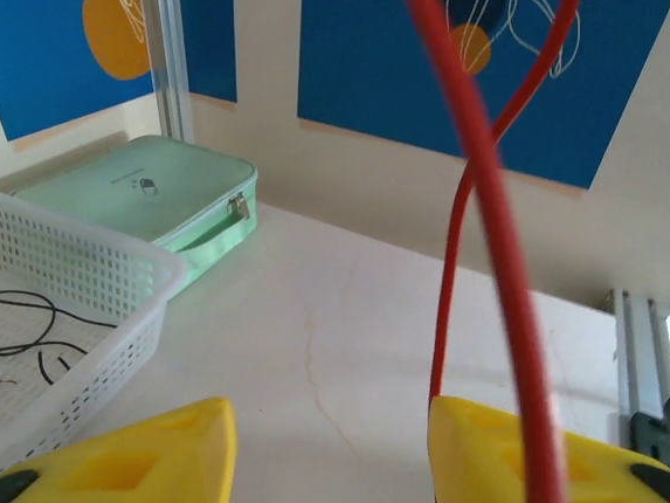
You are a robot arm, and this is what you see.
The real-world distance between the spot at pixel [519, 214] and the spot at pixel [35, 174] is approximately 26.1 inches.
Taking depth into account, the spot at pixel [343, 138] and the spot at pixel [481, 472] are 25.8 inches apart.
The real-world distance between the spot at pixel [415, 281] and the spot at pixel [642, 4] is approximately 14.9 inches.
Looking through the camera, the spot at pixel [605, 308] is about 24.5 inches away.
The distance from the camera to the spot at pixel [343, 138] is 27.1 inches.
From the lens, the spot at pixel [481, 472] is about 2.5 inches away.
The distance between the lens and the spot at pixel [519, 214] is 24.8 inches.
